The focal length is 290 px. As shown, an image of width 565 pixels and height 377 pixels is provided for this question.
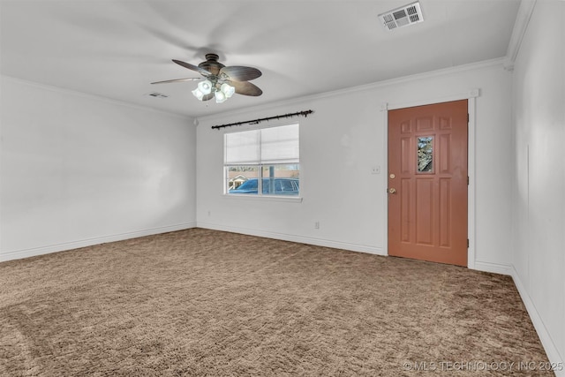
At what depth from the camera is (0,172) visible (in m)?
3.86

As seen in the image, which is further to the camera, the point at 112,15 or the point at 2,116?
the point at 2,116

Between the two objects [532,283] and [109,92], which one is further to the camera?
[109,92]

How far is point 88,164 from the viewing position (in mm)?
4723

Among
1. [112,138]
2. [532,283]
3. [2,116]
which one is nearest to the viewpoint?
[532,283]

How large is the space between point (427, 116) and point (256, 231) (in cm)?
345

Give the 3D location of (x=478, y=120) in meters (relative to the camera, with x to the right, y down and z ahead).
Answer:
(2.33, -0.81, 3.42)

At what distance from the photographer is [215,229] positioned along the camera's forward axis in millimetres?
6168

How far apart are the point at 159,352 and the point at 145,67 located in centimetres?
316

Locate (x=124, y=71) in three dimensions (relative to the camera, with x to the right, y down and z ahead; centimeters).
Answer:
(-201, -148, 367)

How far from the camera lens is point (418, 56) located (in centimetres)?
324

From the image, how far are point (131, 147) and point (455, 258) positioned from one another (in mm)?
5463

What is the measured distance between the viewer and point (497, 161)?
331cm

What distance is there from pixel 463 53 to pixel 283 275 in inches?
124

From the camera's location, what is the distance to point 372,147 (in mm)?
4160

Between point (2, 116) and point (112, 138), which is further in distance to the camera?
point (112, 138)

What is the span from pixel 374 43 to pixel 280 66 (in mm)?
1128

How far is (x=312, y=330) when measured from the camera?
209 cm

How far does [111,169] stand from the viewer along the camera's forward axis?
16.5 ft

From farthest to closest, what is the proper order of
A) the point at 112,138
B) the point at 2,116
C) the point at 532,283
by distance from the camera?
1. the point at 112,138
2. the point at 2,116
3. the point at 532,283

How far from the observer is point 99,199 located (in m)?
4.87

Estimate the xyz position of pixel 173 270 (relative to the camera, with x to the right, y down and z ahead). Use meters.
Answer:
(-1.32, 0.99, 3.48)

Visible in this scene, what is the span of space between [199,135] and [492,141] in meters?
5.31
